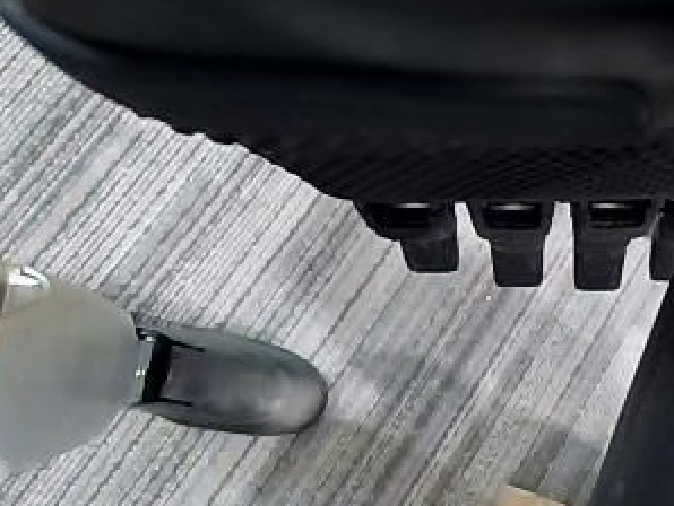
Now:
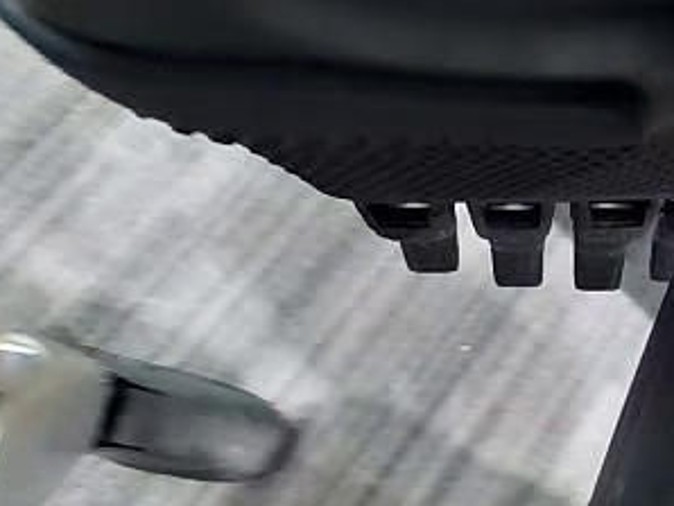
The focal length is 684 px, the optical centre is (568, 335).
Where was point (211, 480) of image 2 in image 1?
[256, 433]
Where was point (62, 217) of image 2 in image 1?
[98, 189]
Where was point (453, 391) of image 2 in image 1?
[480, 341]
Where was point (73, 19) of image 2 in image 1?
on the gripper
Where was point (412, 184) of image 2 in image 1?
on the gripper
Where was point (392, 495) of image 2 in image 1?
[428, 444]
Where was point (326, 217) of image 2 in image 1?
hidden
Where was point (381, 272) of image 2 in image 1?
hidden
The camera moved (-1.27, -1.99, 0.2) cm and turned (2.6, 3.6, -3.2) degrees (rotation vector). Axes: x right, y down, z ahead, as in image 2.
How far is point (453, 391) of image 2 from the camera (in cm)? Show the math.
In image 1: (480, 341)
Lens distortion: small
Without the rotation = (480, 341) rotated by (-2.6, -3.6, 3.2) degrees = (435, 366)
Disparity in y = 366 − 391 = -25 px
Pixels from centre = 366 − 335 = 31 px
Depth = (focal length × move down − pixels from centre × move ahead) ÷ disparity = (684 × (-1.99) − 31 × 0.2) ÷ (-25) = (-1361.16 − 6.2) ÷ (-25) = -1367.36 ÷ (-25) = 54.7 cm
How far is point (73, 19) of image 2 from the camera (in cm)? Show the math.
In image 1: it moves with the camera, so can't triangulate
Depth ≈ 5.4 cm
